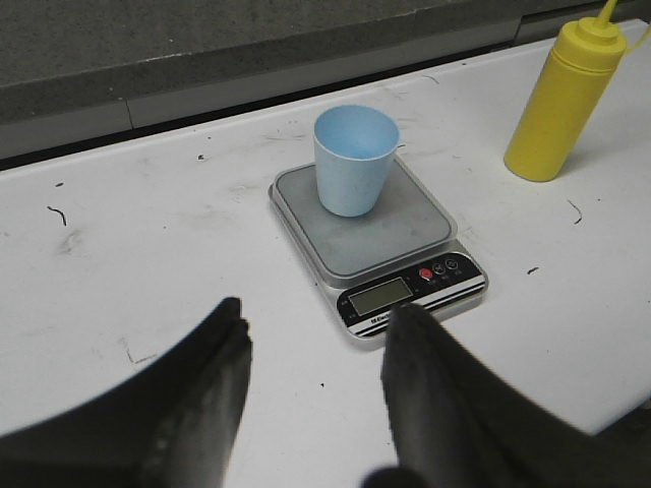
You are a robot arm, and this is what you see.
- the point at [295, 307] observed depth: 444 millimeters
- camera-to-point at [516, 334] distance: 440 millimeters
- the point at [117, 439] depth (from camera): 65 millimeters
